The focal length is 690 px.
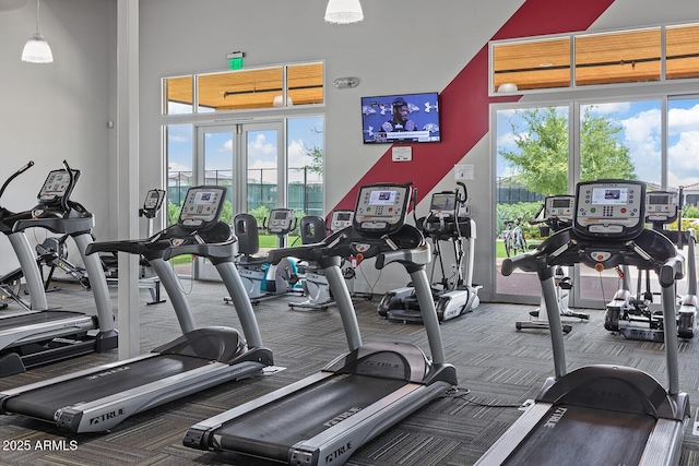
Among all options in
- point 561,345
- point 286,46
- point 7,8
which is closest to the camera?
point 561,345

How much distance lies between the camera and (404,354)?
14.3 feet

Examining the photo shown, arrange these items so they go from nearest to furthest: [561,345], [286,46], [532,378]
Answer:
1. [561,345]
2. [532,378]
3. [286,46]

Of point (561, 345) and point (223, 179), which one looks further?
point (223, 179)

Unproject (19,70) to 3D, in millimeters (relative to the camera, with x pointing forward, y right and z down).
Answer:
(9430, -4527, -2230)

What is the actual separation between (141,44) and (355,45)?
3.60m

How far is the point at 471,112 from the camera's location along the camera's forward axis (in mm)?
8234

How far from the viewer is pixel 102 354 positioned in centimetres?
556

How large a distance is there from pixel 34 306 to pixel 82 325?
24.8 inches

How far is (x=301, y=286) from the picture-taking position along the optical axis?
886 centimetres

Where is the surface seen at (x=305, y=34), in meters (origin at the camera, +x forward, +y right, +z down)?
(9.13, -0.59, -2.64)

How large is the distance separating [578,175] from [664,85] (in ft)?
4.20

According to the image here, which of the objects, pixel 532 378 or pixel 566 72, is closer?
pixel 532 378

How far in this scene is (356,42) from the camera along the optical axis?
28.9 ft

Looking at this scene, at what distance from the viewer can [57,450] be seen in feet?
11.2

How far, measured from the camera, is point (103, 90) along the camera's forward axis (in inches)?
423

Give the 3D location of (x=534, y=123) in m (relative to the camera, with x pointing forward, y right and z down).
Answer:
(8.03, 2.16, -1.27)

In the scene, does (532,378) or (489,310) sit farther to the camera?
(489,310)

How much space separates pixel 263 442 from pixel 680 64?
248 inches

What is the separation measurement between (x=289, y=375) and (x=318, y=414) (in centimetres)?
127

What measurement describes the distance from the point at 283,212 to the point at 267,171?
1.41 m

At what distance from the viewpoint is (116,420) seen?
3.68 meters

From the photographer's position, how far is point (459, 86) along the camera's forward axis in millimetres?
8273
